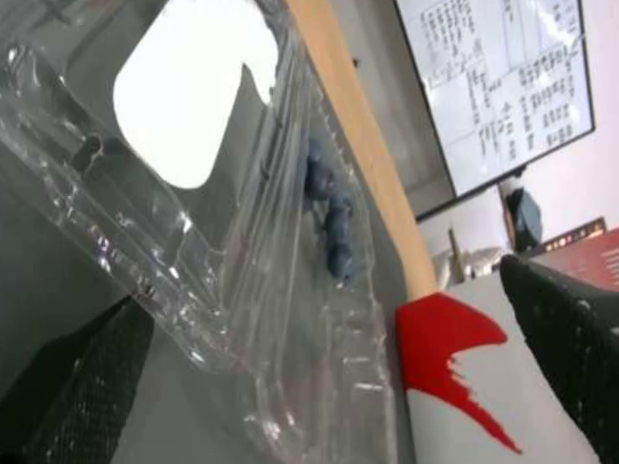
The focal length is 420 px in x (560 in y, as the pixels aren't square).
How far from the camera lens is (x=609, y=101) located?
268.4 cm

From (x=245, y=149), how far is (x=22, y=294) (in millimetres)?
141

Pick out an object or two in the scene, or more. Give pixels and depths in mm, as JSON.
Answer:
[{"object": "lid", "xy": [197, 106], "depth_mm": 194}]

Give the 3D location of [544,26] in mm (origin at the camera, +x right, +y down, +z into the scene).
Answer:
(1339, -879, 2439)

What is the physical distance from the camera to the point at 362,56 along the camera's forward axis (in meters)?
2.735

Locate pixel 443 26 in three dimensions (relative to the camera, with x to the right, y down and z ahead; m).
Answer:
(0.767, -0.885, 2.450)

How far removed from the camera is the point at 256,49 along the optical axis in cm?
28.3

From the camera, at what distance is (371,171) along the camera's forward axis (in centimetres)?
56.1

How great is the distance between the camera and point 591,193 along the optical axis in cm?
301.5

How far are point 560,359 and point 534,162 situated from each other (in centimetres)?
316.4

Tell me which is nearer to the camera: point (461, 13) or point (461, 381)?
point (461, 381)

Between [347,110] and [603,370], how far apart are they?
0.454 meters

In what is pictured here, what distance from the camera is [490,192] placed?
301.5cm

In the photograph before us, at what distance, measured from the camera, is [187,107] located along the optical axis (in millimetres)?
186

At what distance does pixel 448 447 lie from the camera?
0.348 metres

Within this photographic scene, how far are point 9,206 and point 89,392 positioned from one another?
0.153 feet

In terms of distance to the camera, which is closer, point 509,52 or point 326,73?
point 326,73
